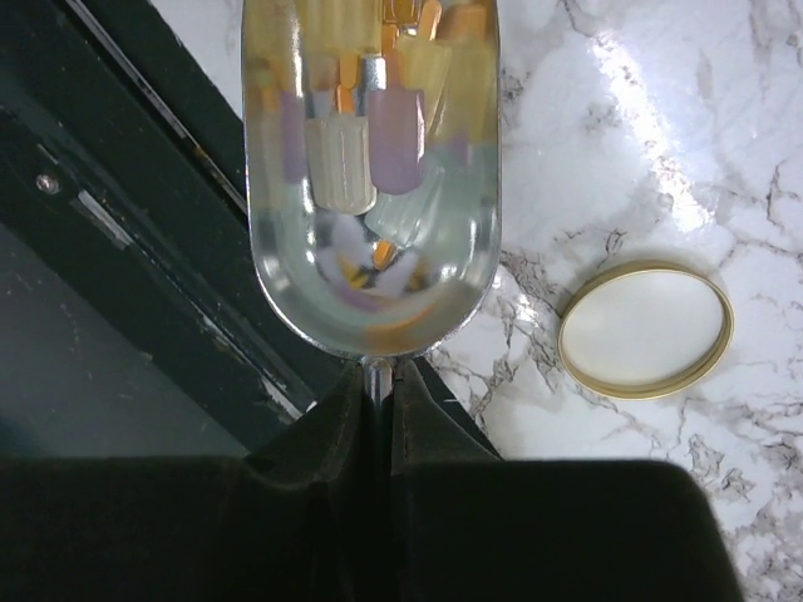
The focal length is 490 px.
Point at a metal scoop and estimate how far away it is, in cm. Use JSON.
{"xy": [372, 107], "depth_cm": 10.8}
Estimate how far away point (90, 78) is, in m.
0.237
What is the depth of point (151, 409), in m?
0.352
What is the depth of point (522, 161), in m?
0.230
